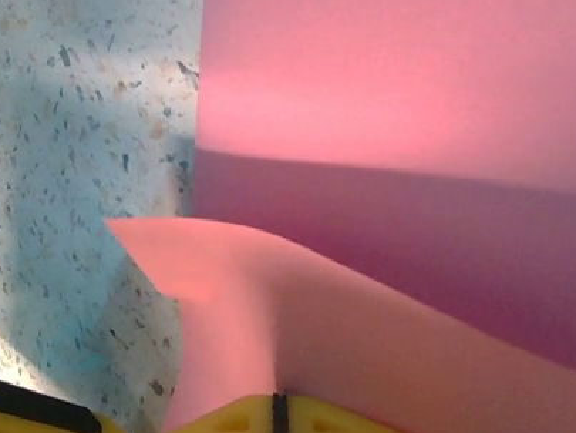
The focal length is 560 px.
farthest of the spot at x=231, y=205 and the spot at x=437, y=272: the spot at x=231, y=205
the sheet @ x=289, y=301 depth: 9 centimetres
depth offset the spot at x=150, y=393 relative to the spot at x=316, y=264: 4 centimetres
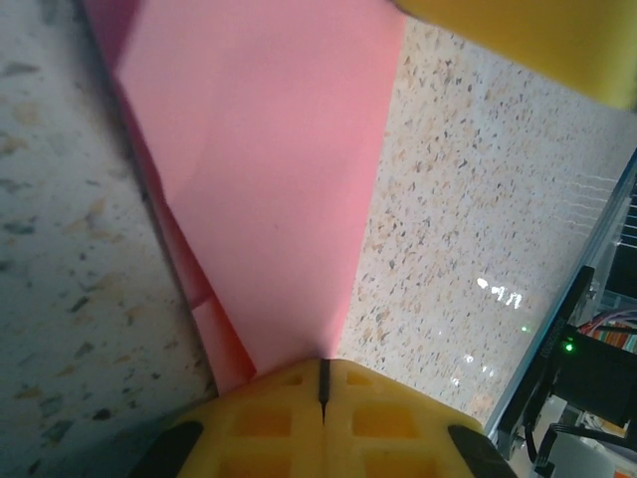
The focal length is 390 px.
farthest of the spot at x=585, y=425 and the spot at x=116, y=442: the spot at x=585, y=425
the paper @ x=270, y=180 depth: 7 centimetres
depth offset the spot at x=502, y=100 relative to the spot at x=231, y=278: 6 centimetres
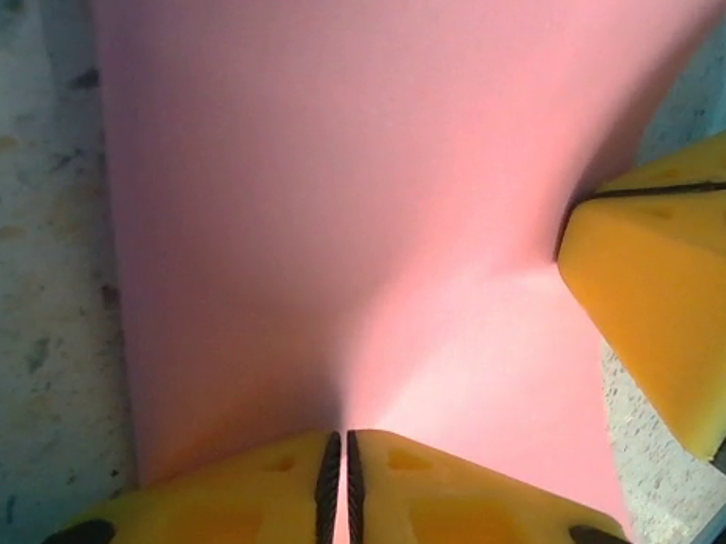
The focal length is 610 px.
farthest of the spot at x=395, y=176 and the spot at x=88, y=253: the spot at x=395, y=176
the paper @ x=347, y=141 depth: 7 centimetres
